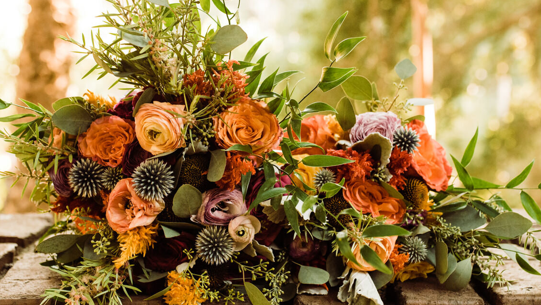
Question: Which object is physically larger, the yellow flower at (135,242) or the peach ranunculus at (430,159)? Reply in plain English.
Answer: Physically, out of the yellow flower at (135,242) and the peach ranunculus at (430,159), the larger is the peach ranunculus.

Question: From the camera's point of view, is the yellow flower at (135,242) or the peach ranunculus at (430,159) farther away? Reply in plain English.
Answer: Given the peach ranunculus at (430,159) and the yellow flower at (135,242), the farther one from the lens is the peach ranunculus.

Question: For this image, determine the depth of the orange celosia at (183,294). Use centimeters. Reply in plain English.
Answer: Looking through the camera, the orange celosia at (183,294) is about 54.6 centimetres away.

Question: If I'm looking through this camera, how far away is the purple ranunculus at (375,125) (centimeters)? Reply in plain English.
Answer: The distance from the camera to the purple ranunculus at (375,125) is 62.1 centimetres.

